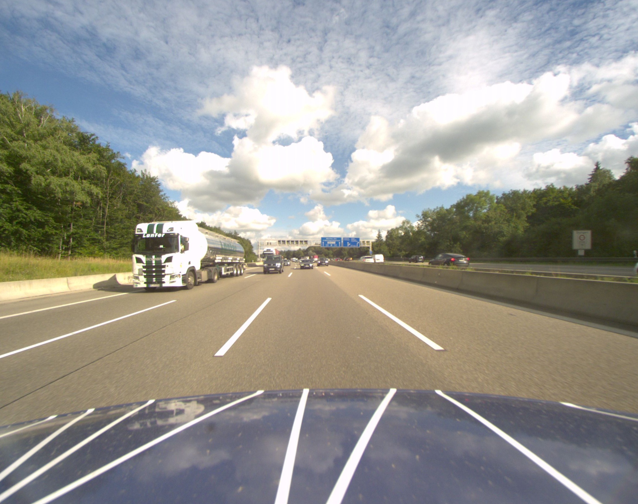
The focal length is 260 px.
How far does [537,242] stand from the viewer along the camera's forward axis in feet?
127

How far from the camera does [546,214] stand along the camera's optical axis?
68.9 meters

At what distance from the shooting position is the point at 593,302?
6.12 metres

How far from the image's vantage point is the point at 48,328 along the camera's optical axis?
6.43 m

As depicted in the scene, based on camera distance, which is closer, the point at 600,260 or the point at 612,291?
the point at 612,291

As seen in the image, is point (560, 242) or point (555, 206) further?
point (555, 206)

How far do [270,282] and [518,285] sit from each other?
13188mm

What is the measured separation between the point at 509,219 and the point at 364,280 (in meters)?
45.7

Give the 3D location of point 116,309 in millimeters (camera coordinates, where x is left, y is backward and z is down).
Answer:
(7308, -8851, 2079)

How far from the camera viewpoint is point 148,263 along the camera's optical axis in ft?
40.3

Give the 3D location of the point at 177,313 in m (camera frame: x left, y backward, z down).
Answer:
(4.55, -7.94, 1.99)

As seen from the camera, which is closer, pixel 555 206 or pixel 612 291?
pixel 612 291

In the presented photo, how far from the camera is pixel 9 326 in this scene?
21.7 feet

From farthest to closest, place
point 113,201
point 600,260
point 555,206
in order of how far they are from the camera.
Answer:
point 555,206 > point 113,201 > point 600,260

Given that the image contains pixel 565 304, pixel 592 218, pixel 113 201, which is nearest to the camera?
pixel 565 304

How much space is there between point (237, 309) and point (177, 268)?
6.08 metres

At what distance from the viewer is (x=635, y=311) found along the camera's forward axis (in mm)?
5394

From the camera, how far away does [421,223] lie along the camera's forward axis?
72.1 metres

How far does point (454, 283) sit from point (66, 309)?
613 inches

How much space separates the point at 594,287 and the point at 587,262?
30402mm

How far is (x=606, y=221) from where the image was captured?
29947mm

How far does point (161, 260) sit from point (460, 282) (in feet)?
45.5

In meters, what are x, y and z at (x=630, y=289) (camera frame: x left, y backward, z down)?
(-7.52, -6.61, 0.93)
